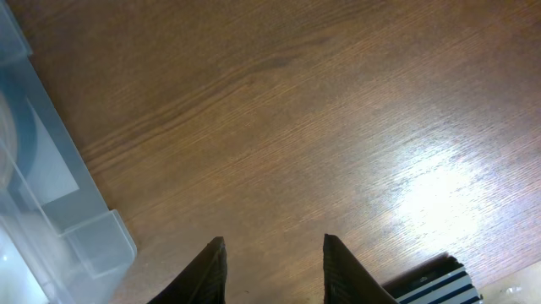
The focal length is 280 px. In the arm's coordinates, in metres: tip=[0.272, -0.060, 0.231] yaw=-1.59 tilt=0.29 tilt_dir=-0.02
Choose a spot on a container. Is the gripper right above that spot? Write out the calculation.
Container: at (68, 252)
Spot straight below the gripper: (268, 153)
Gap right in the image ~ -0.259 m
Gap up in the image ~ -0.131 m
Image right, in the arm's axes = (cos(yaw), sin(yaw)) = (cos(-1.59), sin(-1.59)) = (-0.019, -1.000)
Image up, in the arm's axes = (-sin(yaw), cos(yaw)) = (1.000, -0.019)
Move = gap right * image right + gap up * image up = -0.259 * (-0.019, -1.000) + (-0.131) * (1.000, -0.019) = (-0.126, 0.261) m
Target = tip + move = (0.272, -0.060) + (-0.126, 0.261) = (0.146, 0.201) m
Distance to move = sqrt((-0.126)**2 + 0.261**2) = 0.290 m
Lined up (within 0.02 m)? 0.290 >= 0.02, so no
